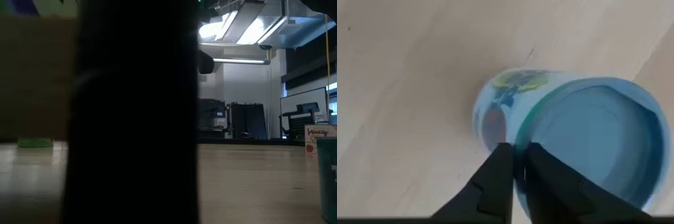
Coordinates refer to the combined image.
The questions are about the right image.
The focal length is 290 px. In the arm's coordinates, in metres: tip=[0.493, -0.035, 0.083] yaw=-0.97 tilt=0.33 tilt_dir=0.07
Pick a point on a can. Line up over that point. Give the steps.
Can: pixel (595, 144)
Spot straight below the gripper: (489, 133)
Gap right in the image: about 0.037 m
Gap up in the image: about 0.003 m
Image right, in the arm's axes = (cos(yaw), sin(yaw)) = (cos(-0.97), sin(-0.97)) = (0.565, -0.825)
Image up, in the arm's axes = (-sin(yaw), cos(yaw)) = (0.825, 0.565)
Move = gap right * image right + gap up * image up = 0.037 * (0.565, -0.825) + 0.003 * (0.825, 0.565) = (0.023, -0.029) m
Goal = tip + move = (0.493, -0.035) + (0.023, -0.029) = (0.516, -0.064) m
Length of the move = sqrt(0.023^2 + (-0.029)^2) = 0.037 m
Lined up to begin with (within 0.02 m)? 0.037 >= 0.02, so no
